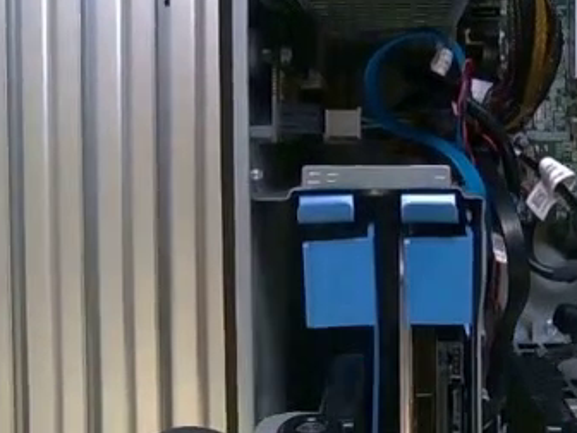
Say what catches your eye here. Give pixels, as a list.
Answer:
- blue cable [375,83]

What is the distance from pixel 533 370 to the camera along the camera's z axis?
0.139 m

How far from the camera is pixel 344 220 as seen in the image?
0.656ft

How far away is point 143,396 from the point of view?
1.251 feet

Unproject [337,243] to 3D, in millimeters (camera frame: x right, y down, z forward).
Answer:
(15, 8, 202)

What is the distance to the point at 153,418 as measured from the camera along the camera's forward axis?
0.382 meters

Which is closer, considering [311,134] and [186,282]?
[311,134]

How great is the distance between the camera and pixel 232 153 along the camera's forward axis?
0.634ft

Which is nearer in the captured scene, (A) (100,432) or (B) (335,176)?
(B) (335,176)

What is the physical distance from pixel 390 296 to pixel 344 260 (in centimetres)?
2.3

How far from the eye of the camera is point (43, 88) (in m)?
0.373

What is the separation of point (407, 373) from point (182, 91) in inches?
8.40

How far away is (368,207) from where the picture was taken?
20.6 centimetres

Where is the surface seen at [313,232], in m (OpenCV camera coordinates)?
(0.008, 0.005, 0.203)

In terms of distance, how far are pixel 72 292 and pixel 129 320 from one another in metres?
0.033

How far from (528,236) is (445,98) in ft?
0.362

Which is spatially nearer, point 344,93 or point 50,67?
point 344,93

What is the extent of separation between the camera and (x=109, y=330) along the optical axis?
38.0 centimetres
